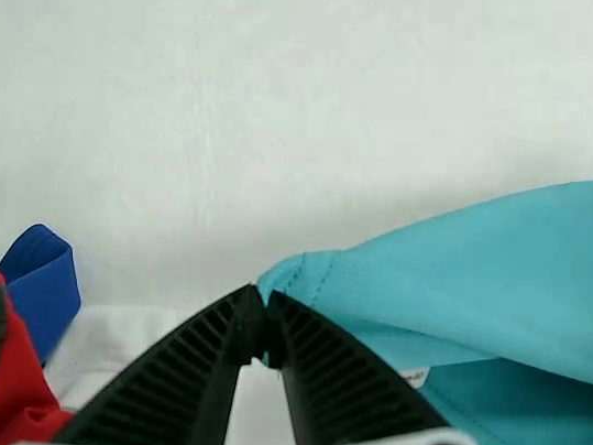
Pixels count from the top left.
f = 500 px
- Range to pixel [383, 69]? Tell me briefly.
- Pixel [383, 69] sits 25.4 cm from the camera.
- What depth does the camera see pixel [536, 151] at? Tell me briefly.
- Pixel [536, 151] appears at a camera distance of 22.9 cm.
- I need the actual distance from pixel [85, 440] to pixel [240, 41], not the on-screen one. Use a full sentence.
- A string stretched from pixel [85, 440] to pixel [240, 41] would measure 23.4 cm.
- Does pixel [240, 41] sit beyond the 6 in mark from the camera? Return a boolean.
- True
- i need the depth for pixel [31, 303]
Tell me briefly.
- The distance between the lens and pixel [31, 303] is 18.2 cm.
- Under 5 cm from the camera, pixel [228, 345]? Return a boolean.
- False
